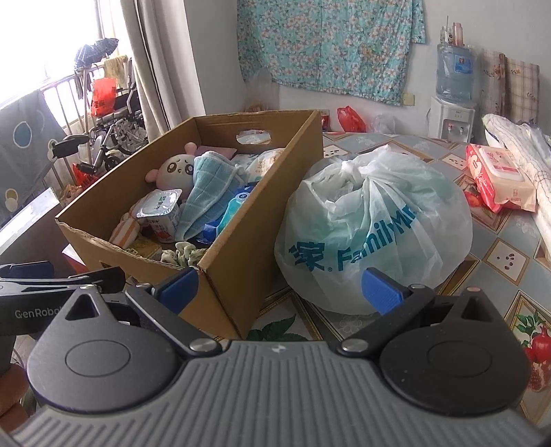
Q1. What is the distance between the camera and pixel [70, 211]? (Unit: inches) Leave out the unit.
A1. 11.8

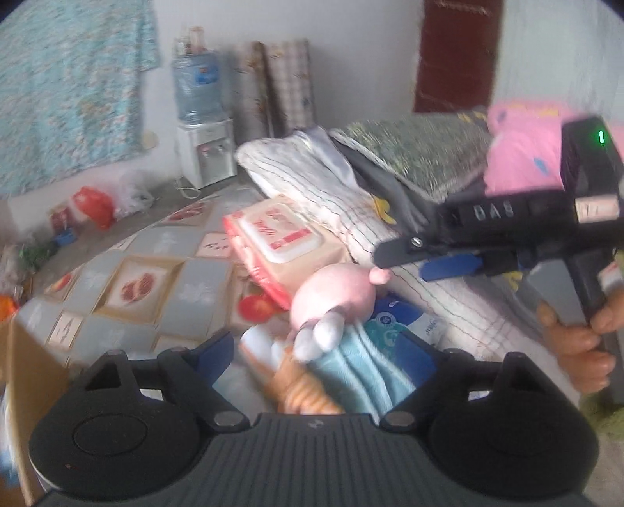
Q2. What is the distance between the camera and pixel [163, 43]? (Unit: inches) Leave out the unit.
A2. 41.5

